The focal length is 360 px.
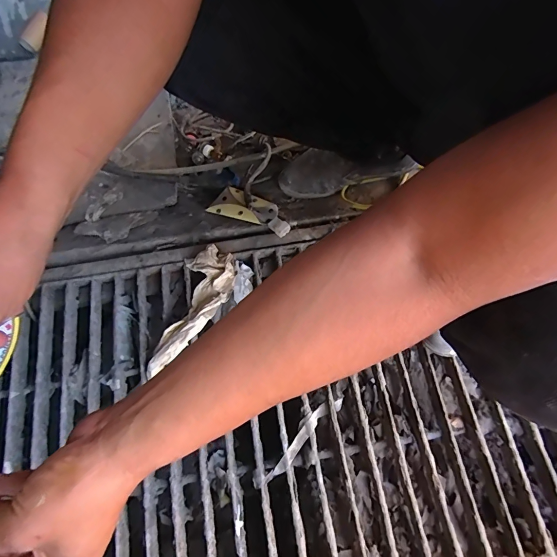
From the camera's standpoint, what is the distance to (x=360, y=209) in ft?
2.279

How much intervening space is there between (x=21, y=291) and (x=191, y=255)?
41.3cm

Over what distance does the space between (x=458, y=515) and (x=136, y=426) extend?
0.541 metres

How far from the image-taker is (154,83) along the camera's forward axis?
311 mm

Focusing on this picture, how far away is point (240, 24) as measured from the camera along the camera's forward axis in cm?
38.1

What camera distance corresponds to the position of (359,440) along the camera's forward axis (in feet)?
1.855

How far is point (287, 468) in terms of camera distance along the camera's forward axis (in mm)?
540

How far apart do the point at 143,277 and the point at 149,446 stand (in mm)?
453

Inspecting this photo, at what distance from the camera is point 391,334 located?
0.751ft

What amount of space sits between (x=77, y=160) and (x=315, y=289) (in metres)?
0.205

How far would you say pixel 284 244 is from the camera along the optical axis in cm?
66.8

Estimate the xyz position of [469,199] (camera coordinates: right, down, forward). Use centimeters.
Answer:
(10.1, -4.2, 19.1)

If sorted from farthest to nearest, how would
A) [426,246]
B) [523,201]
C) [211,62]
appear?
1. [211,62]
2. [426,246]
3. [523,201]

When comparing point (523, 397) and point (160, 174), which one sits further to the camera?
point (160, 174)

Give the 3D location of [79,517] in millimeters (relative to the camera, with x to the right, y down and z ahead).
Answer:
(-130, 156, 237)

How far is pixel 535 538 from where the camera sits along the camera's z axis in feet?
1.698

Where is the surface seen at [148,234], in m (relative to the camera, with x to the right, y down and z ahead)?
(-0.249, -0.084, 0.697)

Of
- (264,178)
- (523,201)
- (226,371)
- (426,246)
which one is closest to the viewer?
(523,201)

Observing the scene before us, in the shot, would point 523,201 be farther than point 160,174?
No

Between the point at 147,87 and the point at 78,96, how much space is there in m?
0.061

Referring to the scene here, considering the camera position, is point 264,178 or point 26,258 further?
point 264,178

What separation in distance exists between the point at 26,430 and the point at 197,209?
1.607ft

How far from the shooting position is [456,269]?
0.206 meters
